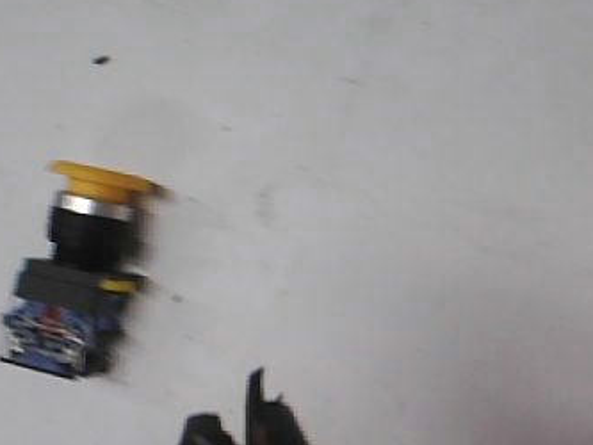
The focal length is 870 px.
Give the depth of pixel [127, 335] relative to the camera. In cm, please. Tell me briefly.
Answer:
It's 33.1cm away.
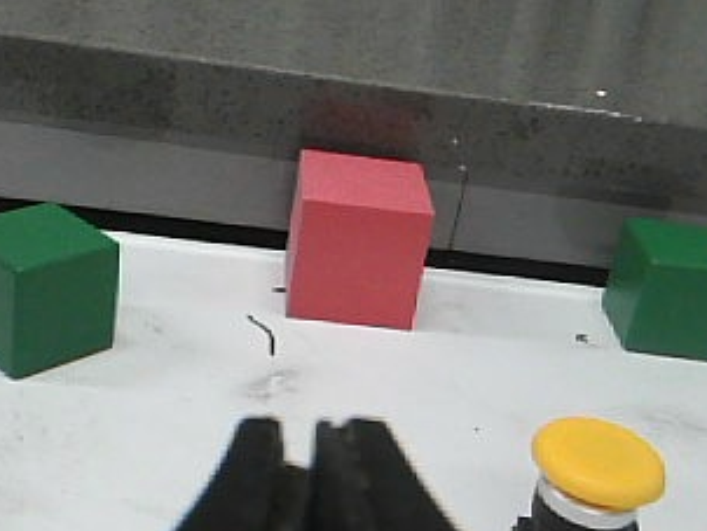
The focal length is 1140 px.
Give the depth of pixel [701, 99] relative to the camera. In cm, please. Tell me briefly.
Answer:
It's 60.6cm away.
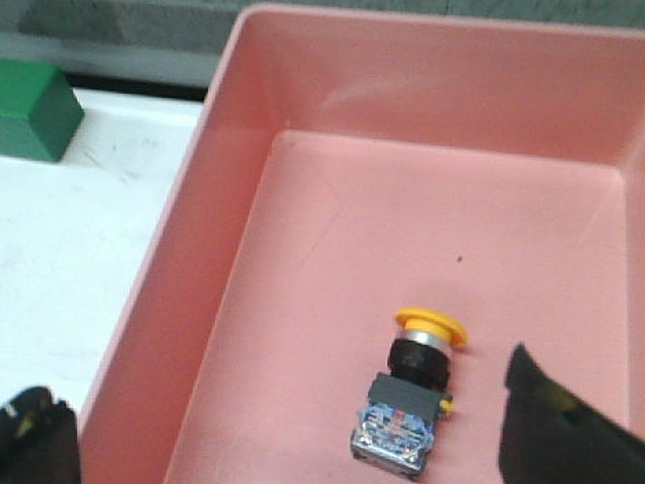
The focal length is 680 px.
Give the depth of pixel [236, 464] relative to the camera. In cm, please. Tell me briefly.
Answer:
It's 34.3cm away.
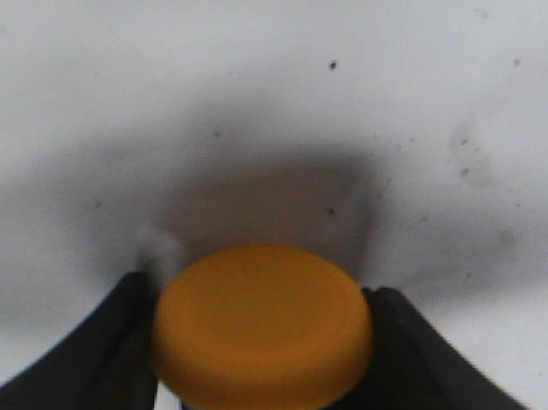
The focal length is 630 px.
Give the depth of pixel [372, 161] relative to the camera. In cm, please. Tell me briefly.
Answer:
It's 11.8cm away.
